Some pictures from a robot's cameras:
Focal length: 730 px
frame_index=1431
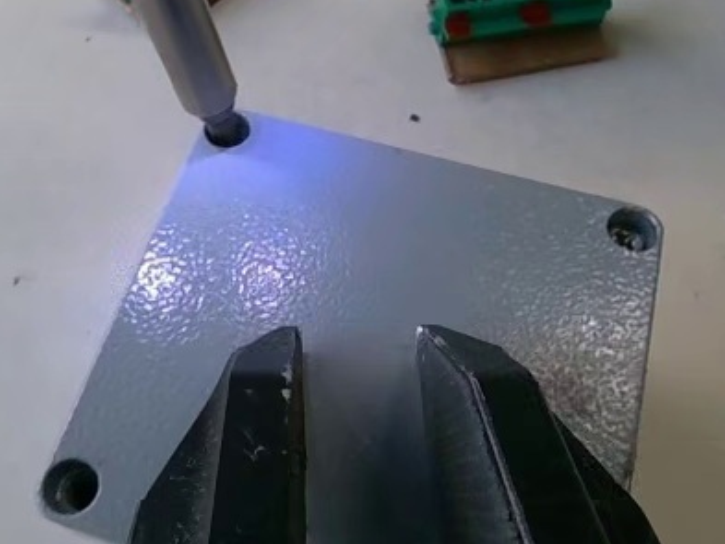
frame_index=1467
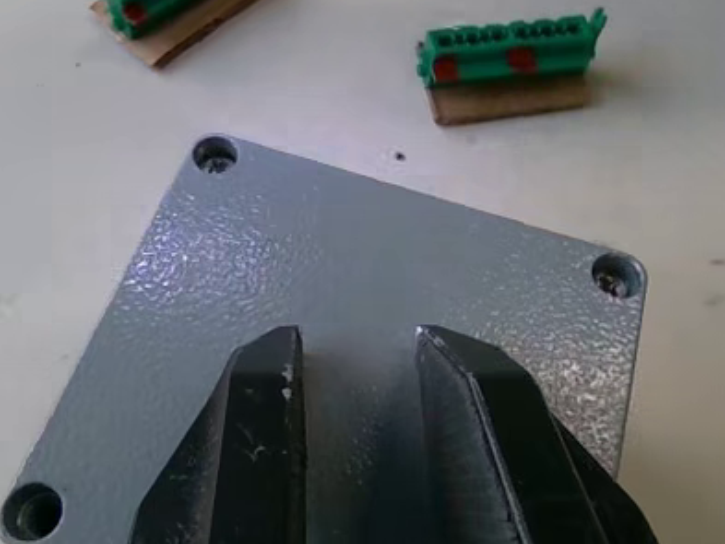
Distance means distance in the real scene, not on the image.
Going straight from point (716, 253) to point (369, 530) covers 0.137 m.
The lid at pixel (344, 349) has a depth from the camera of 0.106 m.
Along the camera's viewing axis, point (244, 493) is 0.063 m out.
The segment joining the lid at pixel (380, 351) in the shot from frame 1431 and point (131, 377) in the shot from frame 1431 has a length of 0.036 m.
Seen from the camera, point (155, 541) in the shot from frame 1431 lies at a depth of 0.063 m.
